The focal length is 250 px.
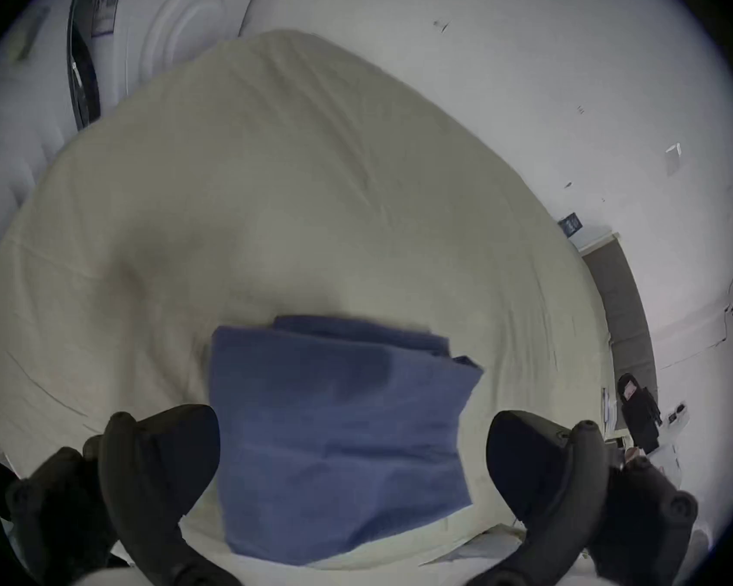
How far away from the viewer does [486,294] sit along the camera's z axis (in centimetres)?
33.5

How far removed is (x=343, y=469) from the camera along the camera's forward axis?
0.151 metres

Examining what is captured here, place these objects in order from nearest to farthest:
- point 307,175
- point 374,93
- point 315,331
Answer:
point 315,331
point 307,175
point 374,93

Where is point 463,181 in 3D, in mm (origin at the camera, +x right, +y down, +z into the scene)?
(202, -231, 452)

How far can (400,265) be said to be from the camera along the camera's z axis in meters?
0.259

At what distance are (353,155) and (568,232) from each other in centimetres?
158.9

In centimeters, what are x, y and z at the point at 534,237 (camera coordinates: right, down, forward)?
(49.2, -16.4, 60.3)

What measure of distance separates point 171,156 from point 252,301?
0.174 metres

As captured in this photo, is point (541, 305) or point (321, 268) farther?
point (541, 305)

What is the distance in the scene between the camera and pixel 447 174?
42.3 centimetres

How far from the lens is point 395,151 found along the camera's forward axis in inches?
13.90

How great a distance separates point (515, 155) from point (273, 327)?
1.208 m

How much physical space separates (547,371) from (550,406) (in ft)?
0.229

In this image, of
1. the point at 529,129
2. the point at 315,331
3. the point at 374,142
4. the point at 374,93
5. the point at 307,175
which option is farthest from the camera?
the point at 529,129

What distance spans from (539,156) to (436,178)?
3.024 feet

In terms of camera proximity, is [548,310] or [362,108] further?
[548,310]

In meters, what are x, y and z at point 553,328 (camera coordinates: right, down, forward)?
(0.435, 0.081, 0.462)

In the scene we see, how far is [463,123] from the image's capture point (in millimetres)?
800

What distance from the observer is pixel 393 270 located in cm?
25.2

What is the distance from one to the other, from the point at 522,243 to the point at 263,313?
1.938 ft

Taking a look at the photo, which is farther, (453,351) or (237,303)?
(453,351)

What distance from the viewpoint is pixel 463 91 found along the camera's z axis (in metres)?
0.680

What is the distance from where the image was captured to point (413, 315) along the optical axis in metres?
0.245
